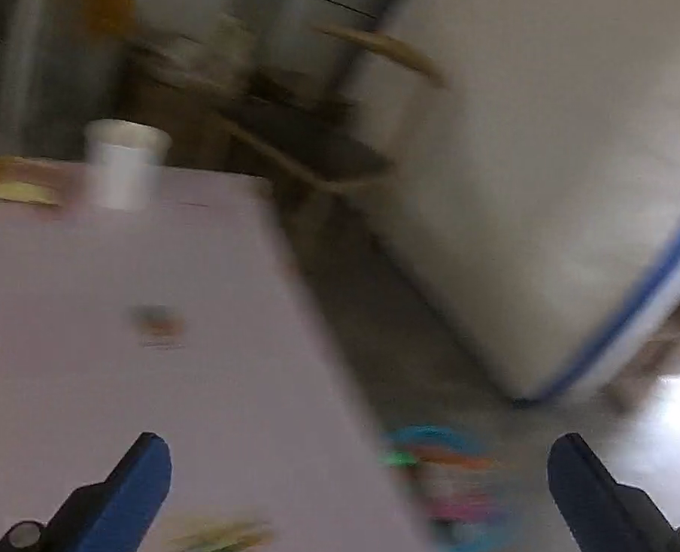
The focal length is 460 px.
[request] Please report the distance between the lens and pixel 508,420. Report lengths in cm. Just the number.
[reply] 120
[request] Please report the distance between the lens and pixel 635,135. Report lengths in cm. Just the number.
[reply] 102
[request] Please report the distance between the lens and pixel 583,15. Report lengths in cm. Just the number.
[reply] 110
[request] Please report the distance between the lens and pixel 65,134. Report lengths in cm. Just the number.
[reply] 134
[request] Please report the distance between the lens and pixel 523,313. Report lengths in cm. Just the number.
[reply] 126
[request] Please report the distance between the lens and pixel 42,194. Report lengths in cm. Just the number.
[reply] 43
